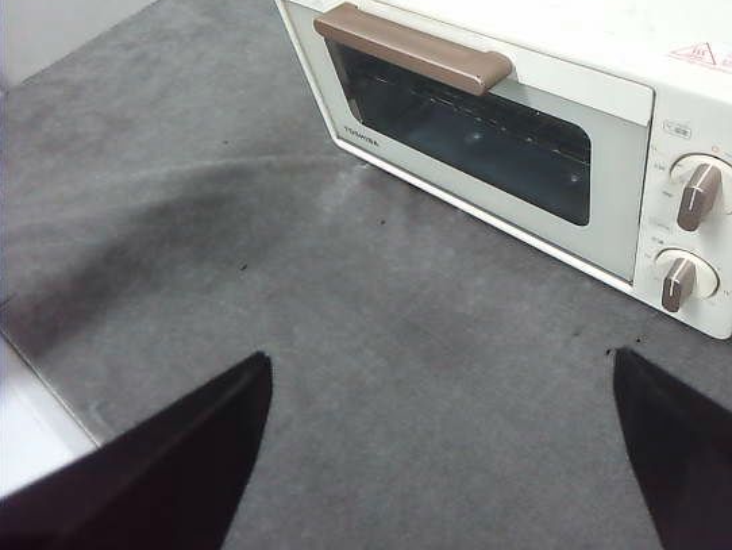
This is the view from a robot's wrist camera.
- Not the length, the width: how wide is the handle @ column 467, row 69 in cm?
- 2.3cm
